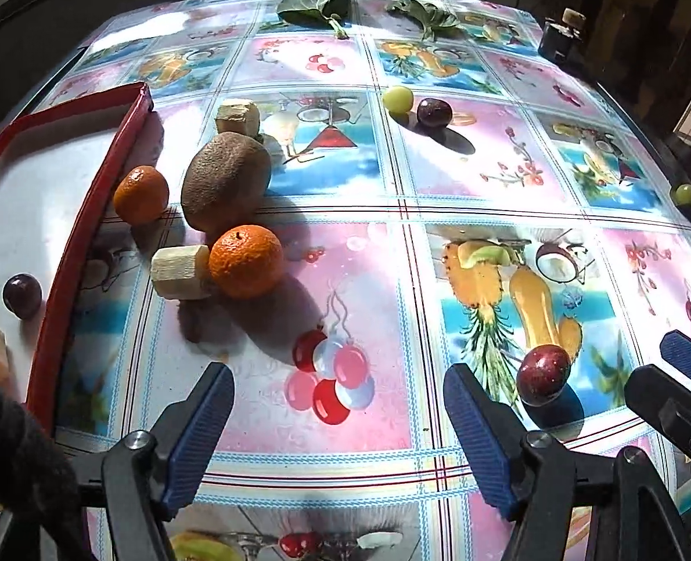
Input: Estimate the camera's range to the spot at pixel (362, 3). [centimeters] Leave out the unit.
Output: 40.7
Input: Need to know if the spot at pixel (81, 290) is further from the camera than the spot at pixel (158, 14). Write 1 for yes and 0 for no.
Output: 0
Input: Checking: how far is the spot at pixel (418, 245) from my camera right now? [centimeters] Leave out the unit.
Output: 19.4
